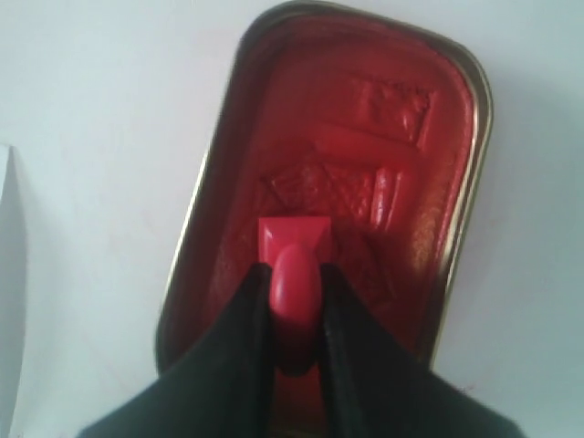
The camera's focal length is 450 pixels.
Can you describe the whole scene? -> A rectangular container with rounded corners and a red interior sits on a pale, plain surface. Dark gripper fingers come in from the bottom edge, with a bright red object between them. The view is slightly blurry.
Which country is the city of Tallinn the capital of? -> Tallinn is the capital of Estonia.
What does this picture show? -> A dark gripper reaches over a metal-rimmed container with a red inside, resting on a pale surface.
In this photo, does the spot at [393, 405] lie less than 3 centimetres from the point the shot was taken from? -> no
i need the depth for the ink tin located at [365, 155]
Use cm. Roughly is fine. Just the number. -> 15
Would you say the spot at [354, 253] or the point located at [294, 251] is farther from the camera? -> spot at [354, 253]
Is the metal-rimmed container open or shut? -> Open
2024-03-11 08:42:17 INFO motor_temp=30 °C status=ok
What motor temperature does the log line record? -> 30 °C
